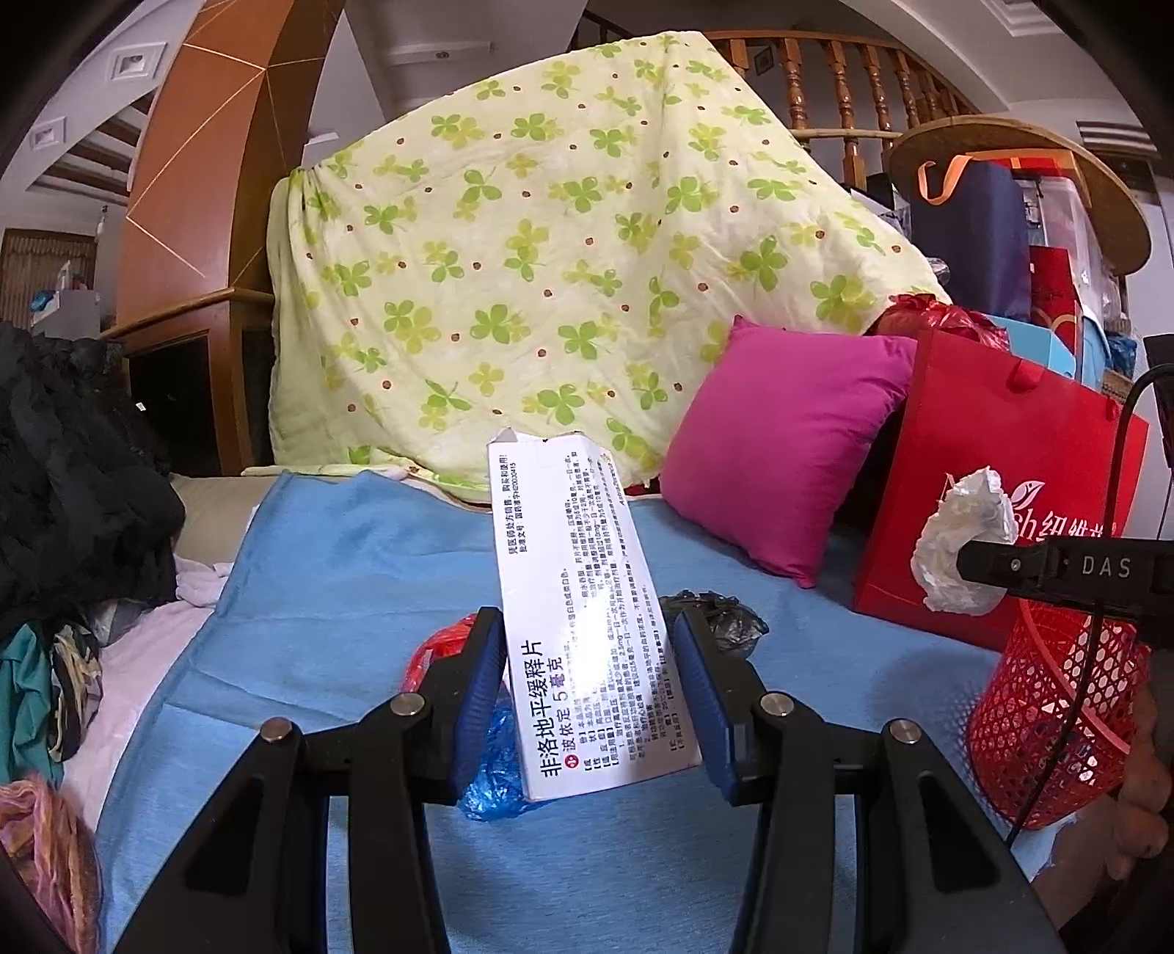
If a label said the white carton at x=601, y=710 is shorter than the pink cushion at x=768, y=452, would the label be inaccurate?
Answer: No
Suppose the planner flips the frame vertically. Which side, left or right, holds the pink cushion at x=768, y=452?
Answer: Right
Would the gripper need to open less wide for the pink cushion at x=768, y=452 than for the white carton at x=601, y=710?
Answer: No
